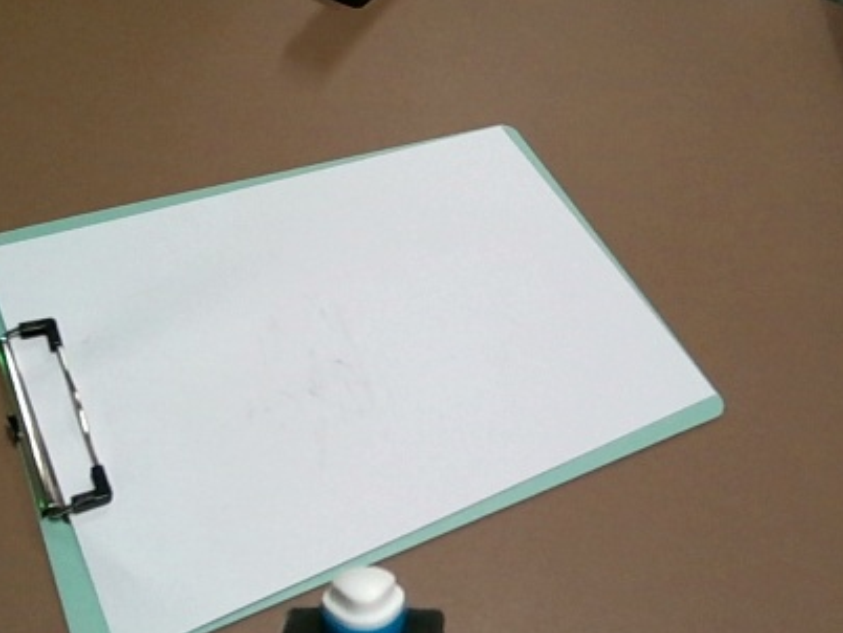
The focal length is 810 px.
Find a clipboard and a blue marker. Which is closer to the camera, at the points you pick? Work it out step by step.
Clipboard: pixel (340, 359), depth ~ 37.9 cm
Blue marker: pixel (363, 600), depth ~ 14.1 cm
Comparison: 14.1 < 37.9
Closer to the camera: blue marker
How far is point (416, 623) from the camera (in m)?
0.15
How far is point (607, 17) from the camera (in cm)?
58.6
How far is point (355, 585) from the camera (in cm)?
14.4
